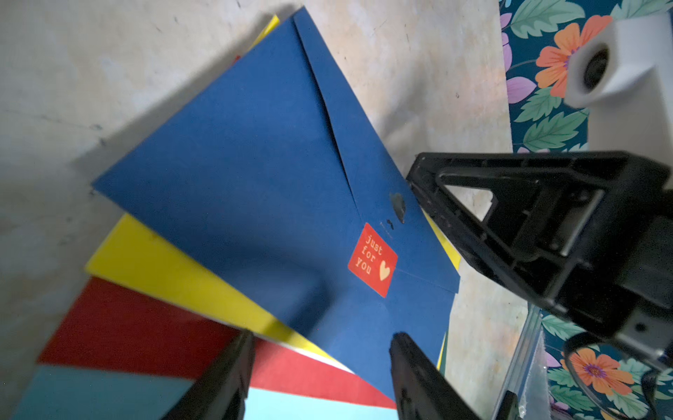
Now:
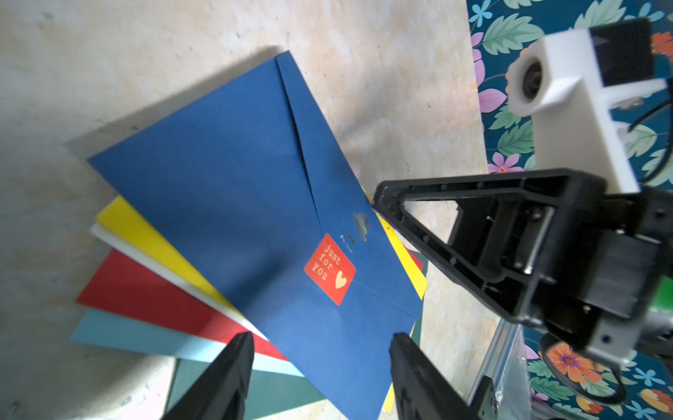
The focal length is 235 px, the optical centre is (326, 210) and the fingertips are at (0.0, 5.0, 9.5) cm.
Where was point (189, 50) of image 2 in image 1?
[173, 22]
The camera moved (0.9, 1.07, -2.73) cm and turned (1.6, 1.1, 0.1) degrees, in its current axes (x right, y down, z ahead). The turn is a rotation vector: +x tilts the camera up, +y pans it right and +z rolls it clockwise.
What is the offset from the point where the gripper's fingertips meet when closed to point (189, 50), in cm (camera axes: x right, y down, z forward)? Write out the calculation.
In image 1: (173, 22)
Lens distortion: small
Corrected for the turn = (173, 22) rotated by (-1.6, -1.1, -0.1) degrees = (170, 31)
Disparity in x = 170 - 189 = -19 px
Pixels from centre = 170 - 326 = -156 px
Depth = (focal length × move right - pixels from centre × move ahead) / disparity = (235 × 0.9 - (-156) × (-2.73)) / (-19) = (211.5 - 425.88) / (-19) = -214.38 / (-19) = 11.3 cm
Right of the camera ≈ -6.6 cm
Down from the camera ≈ -7.2 cm
Offset = (right, down, depth) - fingertips = (-6.6, -7.2, 11.3) - (0.0, 5.0, 9.5) = (-6.6, -12.2, 1.8) cm
Between the fingers? no
